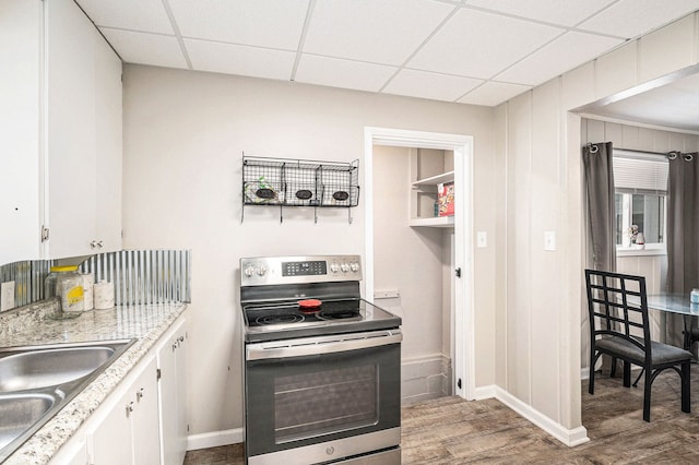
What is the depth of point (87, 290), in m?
1.881
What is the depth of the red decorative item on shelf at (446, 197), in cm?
309.6
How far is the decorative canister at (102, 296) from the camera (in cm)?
194.3
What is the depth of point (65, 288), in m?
1.757
